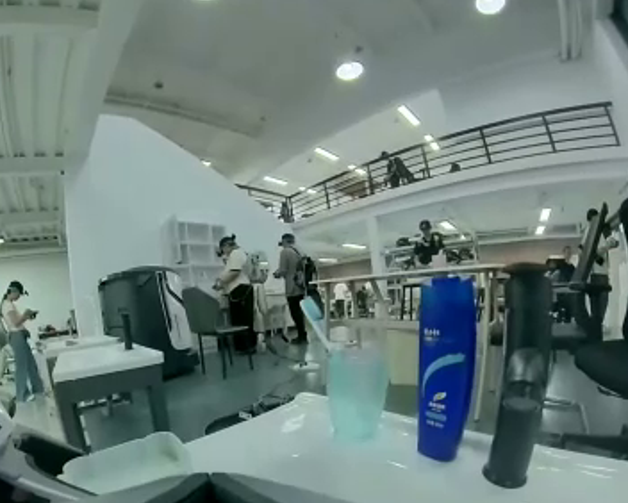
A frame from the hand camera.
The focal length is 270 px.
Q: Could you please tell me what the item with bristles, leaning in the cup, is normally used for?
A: Cleaning teeth
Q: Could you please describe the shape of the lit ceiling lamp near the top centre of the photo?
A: The lamp looks round, or slightly oval from this angle.
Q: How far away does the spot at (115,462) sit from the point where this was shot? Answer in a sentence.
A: Relative to the camera, the spot at (115,462) sits at a depth of 0.16 m.
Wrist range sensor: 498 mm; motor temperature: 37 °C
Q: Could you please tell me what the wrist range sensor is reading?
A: The wrist range sensor is reading 498 mm.
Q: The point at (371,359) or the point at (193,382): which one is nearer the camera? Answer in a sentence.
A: In the depth comparison of the point at (371,359) and the point at (193,382), the closer one is the point at (371,359).
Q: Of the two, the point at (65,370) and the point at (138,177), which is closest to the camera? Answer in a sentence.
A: Looking at the point at (65,370) and the point at (138,177), what sits nearer the lens is the point at (65,370).
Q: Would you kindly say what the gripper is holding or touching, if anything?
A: The gripper doesn't appear to be holding anything.
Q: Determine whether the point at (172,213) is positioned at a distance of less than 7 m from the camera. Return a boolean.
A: true
